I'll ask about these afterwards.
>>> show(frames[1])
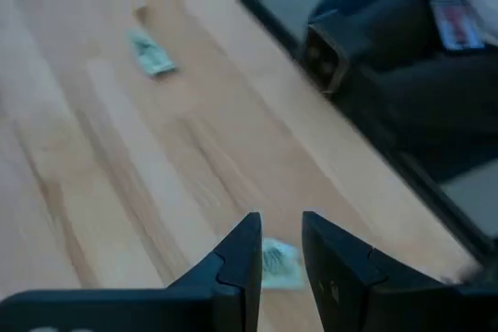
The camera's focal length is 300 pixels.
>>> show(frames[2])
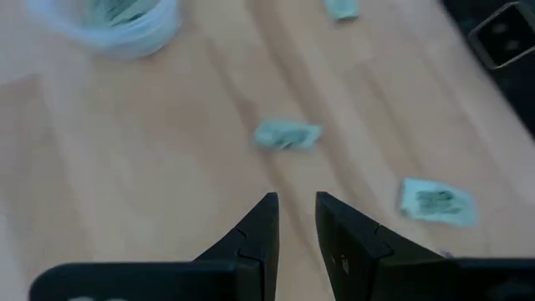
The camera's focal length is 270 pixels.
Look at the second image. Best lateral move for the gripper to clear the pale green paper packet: left.
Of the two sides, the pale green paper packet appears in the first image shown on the left.
